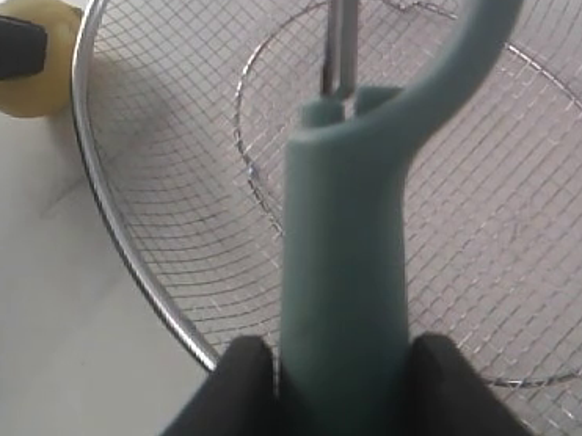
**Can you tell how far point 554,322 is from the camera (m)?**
Approx. 0.285 metres.

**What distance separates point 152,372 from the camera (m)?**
Approx. 0.352 metres.

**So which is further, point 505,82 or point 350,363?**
Point 505,82.

